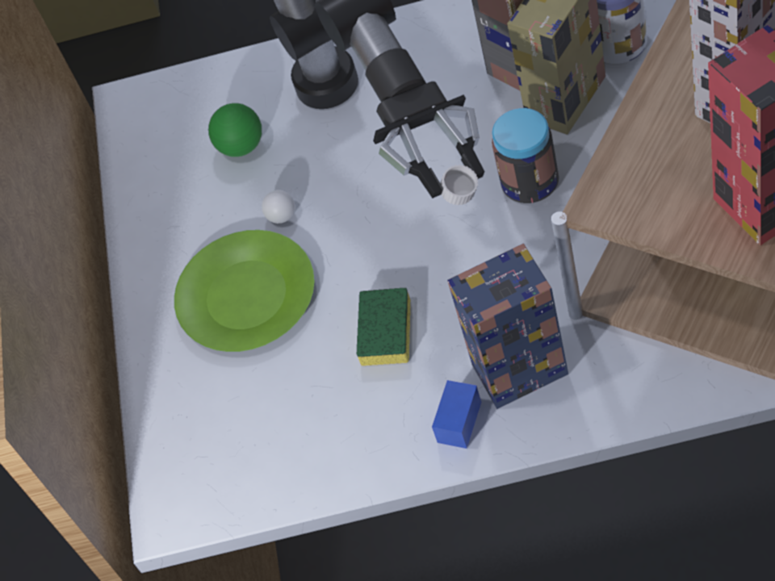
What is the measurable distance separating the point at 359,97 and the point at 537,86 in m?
0.25

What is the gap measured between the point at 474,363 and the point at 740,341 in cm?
28.6

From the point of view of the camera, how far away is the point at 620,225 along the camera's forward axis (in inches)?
64.80

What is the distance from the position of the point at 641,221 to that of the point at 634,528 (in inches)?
44.73

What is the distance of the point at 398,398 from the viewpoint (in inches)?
70.95

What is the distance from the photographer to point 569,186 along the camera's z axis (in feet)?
6.28

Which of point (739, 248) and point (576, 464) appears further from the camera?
point (576, 464)

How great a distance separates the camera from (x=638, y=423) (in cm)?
173.0

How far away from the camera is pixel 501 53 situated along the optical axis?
1.97 meters

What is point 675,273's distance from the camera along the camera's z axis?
1.81 m

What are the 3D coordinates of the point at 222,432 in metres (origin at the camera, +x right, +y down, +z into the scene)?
(-0.184, 0.158, 1.821)

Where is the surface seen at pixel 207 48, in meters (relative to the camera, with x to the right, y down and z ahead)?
(-0.380, -0.511, 3.438)

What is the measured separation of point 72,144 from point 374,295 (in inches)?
18.23

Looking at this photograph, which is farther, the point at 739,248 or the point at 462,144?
the point at 462,144

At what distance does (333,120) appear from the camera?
2036 mm

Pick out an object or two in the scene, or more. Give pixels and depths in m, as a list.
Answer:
- box (557,57): 1.842 m
- block (456,414): 1.734 m

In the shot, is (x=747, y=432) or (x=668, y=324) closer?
(x=668, y=324)

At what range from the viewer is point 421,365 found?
181.9 centimetres
